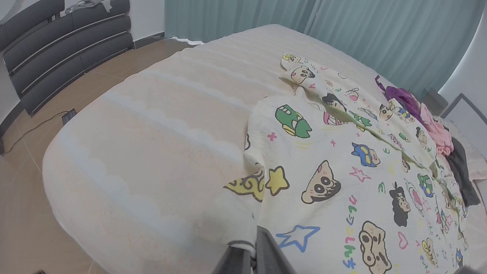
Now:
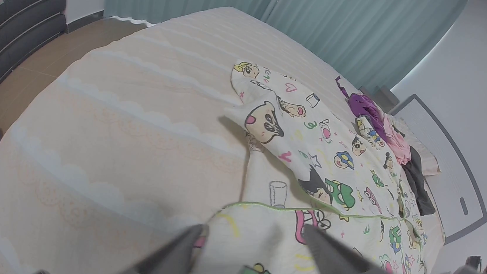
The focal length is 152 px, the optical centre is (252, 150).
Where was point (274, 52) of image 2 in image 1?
[313, 54]
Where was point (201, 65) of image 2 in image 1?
[261, 56]
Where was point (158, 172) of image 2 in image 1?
[244, 85]
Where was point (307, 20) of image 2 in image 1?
[345, 29]
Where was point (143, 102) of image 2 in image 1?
[232, 65]
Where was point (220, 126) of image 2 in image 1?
[274, 78]
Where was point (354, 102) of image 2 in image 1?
[390, 93]
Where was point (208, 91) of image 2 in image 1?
[266, 66]
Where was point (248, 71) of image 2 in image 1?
[292, 59]
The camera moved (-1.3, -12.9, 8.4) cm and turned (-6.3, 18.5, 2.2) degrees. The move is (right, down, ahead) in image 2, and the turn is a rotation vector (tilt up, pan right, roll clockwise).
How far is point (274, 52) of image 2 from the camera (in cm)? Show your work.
In image 1: (313, 54)
Lens distortion: too large to triangulate
Estimated depth ≈ 43.2 cm
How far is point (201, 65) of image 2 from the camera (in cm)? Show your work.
In image 1: (261, 56)
Lens distortion: too large to triangulate
Estimated depth ≈ 20.3 cm
